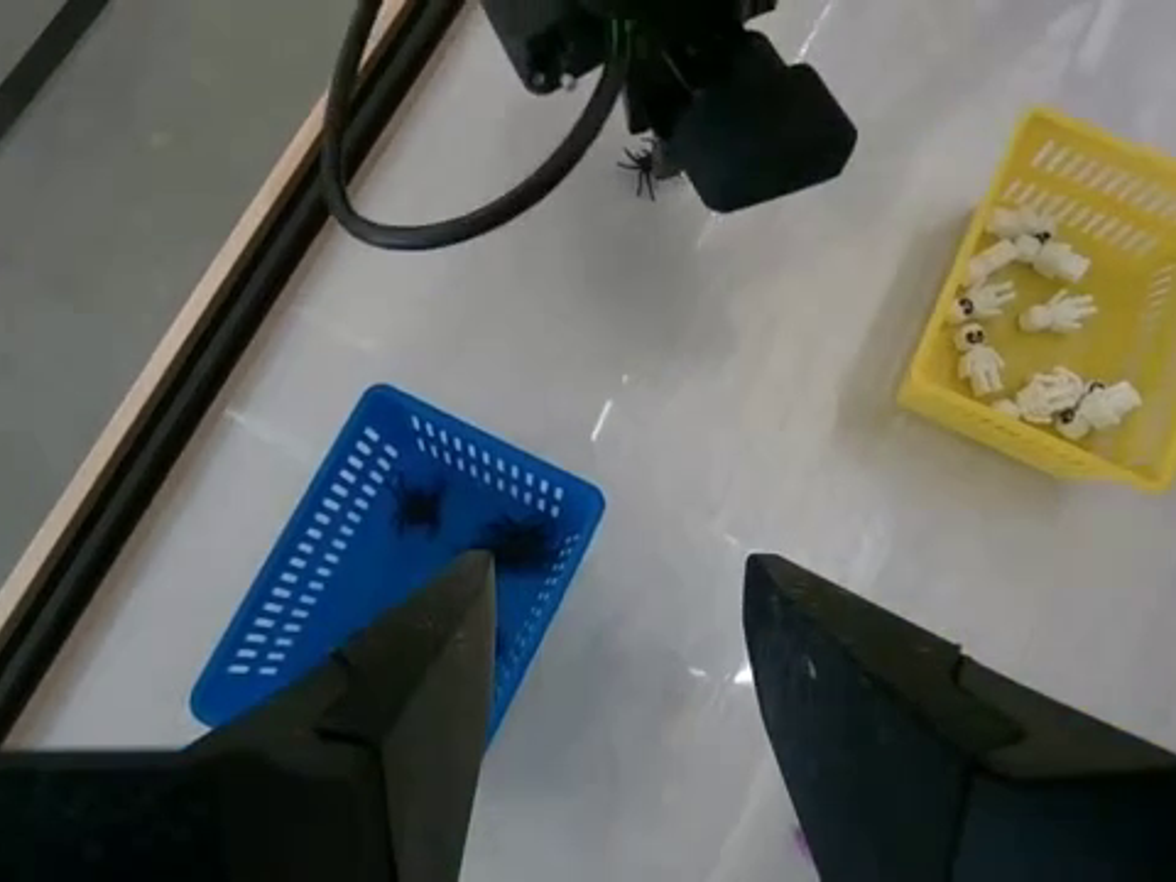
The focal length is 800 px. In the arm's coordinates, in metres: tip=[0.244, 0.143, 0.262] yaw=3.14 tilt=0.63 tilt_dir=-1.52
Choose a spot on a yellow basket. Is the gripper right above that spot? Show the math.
Yellow basket: at (1162, 221)
Going straight down, the gripper lands at: (601, 652)
Gap right in the image ≈ 0.272 m
Gap up in the image ≈ 0.196 m
Image right, in the arm's axes = (cos(yaw), sin(yaw)) = (cos(3.14), sin(3.14)) = (-1.000, 0.002)
Image up, in the arm's axes = (-sin(yaw), cos(yaw)) = (-0.002, -1.000)
Move = gap right × image right + gap up × image up = 0.272 × (-1.000, 0.002) + 0.196 × (-0.002, -1.000) = (-0.272, -0.195) m
Goal = tip + move = (0.244, 0.143) + (-0.272, -0.195) = (-0.028, -0.052) m
Length of the move = √((-0.272)² + (-0.195)²) = 0.335 m
Lined up (within 0.02 m)? 0.335 ≥ 0.02, so no
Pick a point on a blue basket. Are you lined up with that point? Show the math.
Blue basket: at (351, 559)
Going straight down, the gripper lands at: (601, 652)
Gap right in the image ≈ -0.116 m
Gap up in the image ≈ 0.043 m
Image right, in the arm's axes = (cos(yaw), sin(yaw)) = (cos(3.14), sin(3.14)) = (-1.000, 0.002)
Image up, in the arm's axes = (-sin(yaw), cos(yaw)) = (-0.002, -1.000)
Move = gap right × image right + gap up × image up = -0.116 × (-1.000, 0.002) + 0.043 × (-0.002, -1.000) = (0.116, -0.043) m
Goal = tip + move = (0.244, 0.143) + (0.116, -0.043) = (0.360, 0.100) m
Length of the move = √(0.116² + (-0.043)²) = 0.124 m
Lined up (within 0.02 m)? 0.124 ≥ 0.02, so no
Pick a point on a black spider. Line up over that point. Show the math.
Black spider: at (422, 501)
Going straight down, the gripper lands at: (601, 652)
Gap right in the image ≈ -0.084 m
Gap up in the image ≈ 0.071 m
Image right, in the arm's axes = (cos(yaw), sin(yaw)) = (cos(3.14), sin(3.14)) = (-1.000, 0.002)
Image up, in the arm's axes = (-sin(yaw), cos(yaw)) = (-0.002, -1.000)
Move = gap right × image right + gap up × image up = -0.084 × (-1.000, 0.002) + 0.071 × (-0.002, -1.000) = (0.084, -0.071) m
Goal = tip + move = (0.244, 0.143) + (0.084, -0.071) = (0.328, 0.072) m
Length of the move = √(0.084² + (-0.071)²) = 0.110 m
Already lined up (within 0.02 m)? 0.110 ≥ 0.02, so no
